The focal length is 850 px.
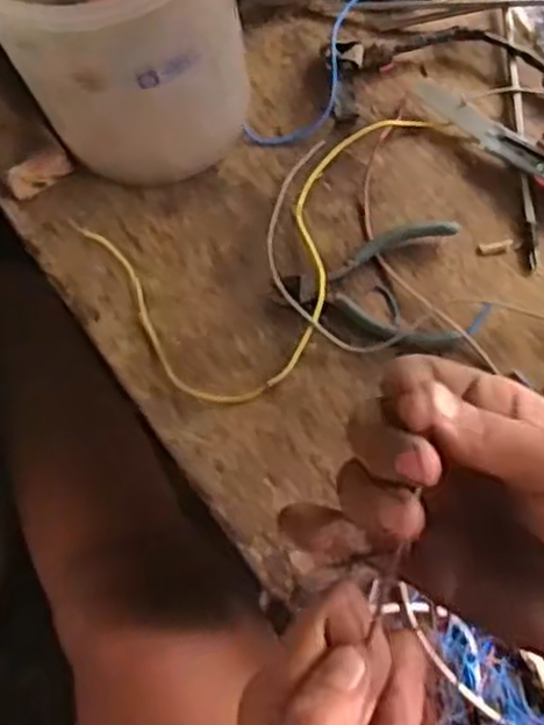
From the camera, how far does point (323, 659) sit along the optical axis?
29.1 cm

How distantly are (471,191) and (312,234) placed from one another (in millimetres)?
106

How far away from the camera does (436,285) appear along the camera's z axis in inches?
20.08

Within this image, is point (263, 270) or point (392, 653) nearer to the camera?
point (392, 653)

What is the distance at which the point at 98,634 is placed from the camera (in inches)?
22.82

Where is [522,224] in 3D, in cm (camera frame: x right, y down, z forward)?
(15.6, -8.5, 51.0)

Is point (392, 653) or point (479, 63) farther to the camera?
point (479, 63)

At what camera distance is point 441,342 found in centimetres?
49.5

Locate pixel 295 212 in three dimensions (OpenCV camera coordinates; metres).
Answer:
(0.015, -0.096, 0.533)

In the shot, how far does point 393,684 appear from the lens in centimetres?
30.2

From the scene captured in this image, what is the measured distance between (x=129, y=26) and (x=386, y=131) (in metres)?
0.198

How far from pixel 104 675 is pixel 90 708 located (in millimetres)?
27

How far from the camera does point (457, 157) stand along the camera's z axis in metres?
0.528

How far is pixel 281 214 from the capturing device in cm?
53.2

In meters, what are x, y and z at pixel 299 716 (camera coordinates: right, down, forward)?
(0.011, 0.100, 0.282)

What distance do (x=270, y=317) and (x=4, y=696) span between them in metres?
0.419

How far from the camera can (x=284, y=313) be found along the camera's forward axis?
51.3 cm

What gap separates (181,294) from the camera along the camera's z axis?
52.4cm

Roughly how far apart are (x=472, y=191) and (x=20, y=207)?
0.934ft

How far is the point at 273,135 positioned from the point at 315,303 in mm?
127
